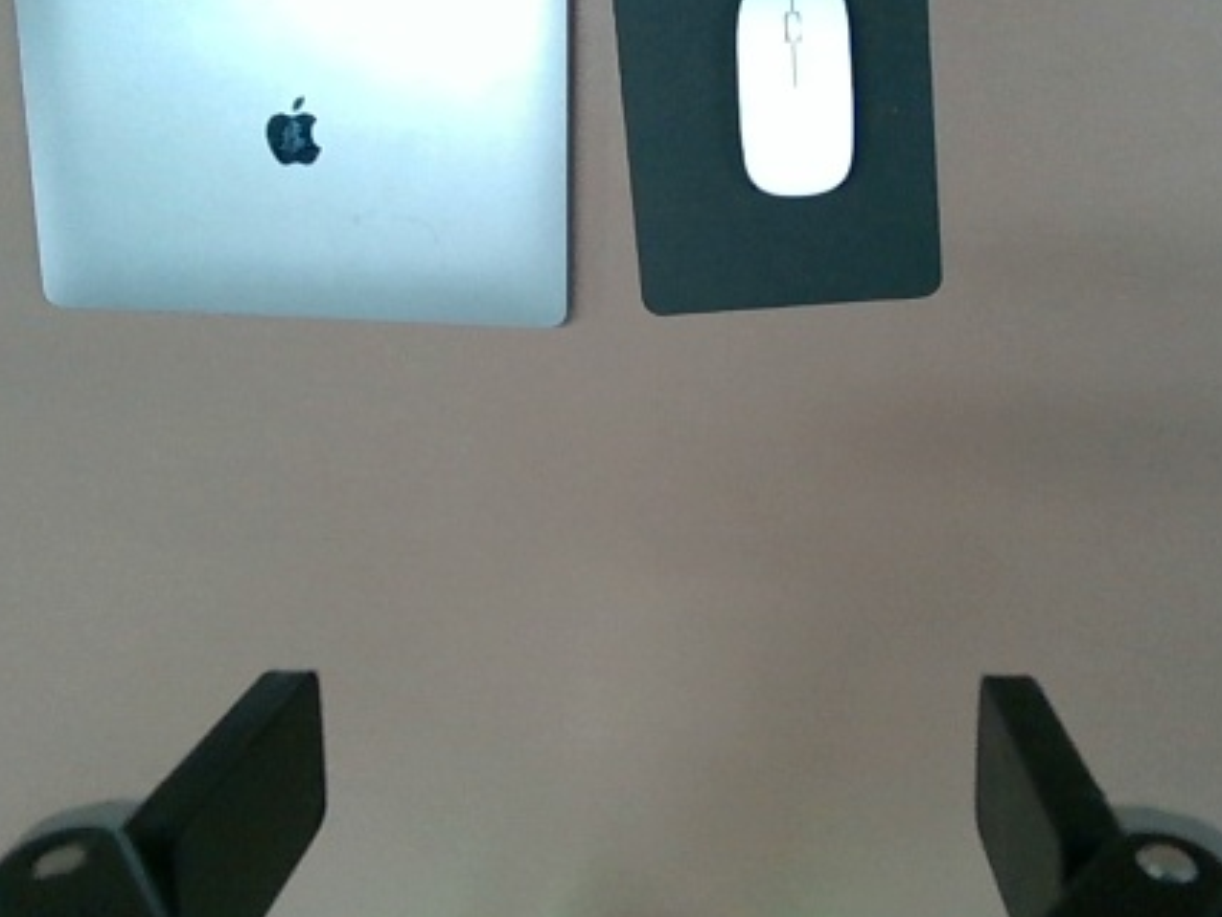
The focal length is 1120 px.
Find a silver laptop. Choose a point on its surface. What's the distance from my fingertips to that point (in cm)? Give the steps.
Where the fingertips would meet: at (649, 732), depth ≈ 16.4 cm
Silver laptop: at (291, 119), depth ≈ 60.1 cm
Forward = object depth - fingertip depth = 60.1 - 16.4 = 43.7 cm
Right of the fingertips ≈ -22.1 cm
Down from the fingertips ≈ -16.6 cm
Distance = √(forward² + right² + down²) = √(43.7² + (-22.1)² + (-16.6)²) = 51.7 cm
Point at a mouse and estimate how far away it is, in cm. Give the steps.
Pixel: (797, 104)
Opposite edges: (737, 84), (852, 84)
Size in pixels = 852 - 737 = 115 px
True size ≈ 5.9 cm
Distance from the camera = focal length · true size / size in pixels = 1120 · 5.9 / 115 = 57.5 cm
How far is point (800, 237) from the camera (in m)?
0.604
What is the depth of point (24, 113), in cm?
61.6
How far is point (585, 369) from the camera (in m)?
0.626
